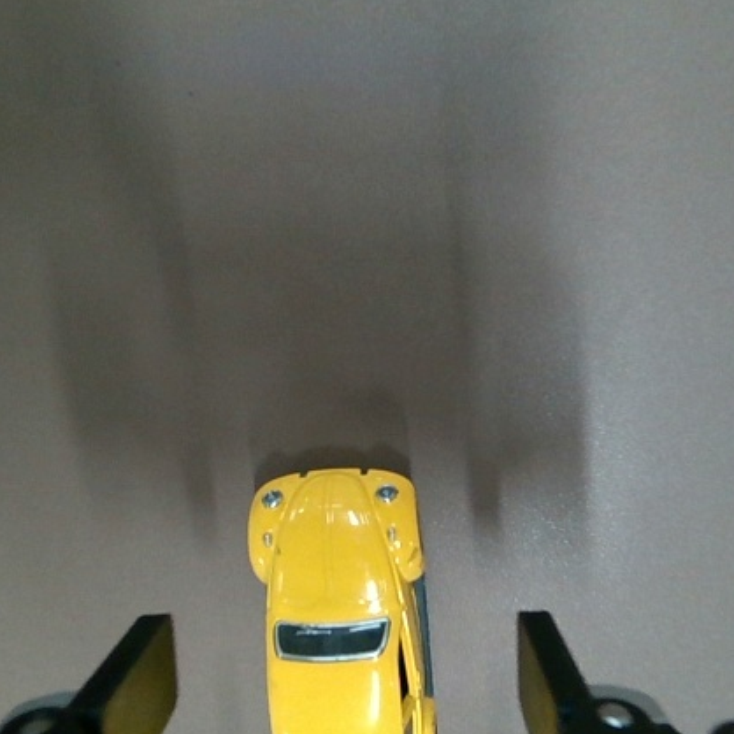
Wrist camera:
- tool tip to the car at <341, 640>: 3mm
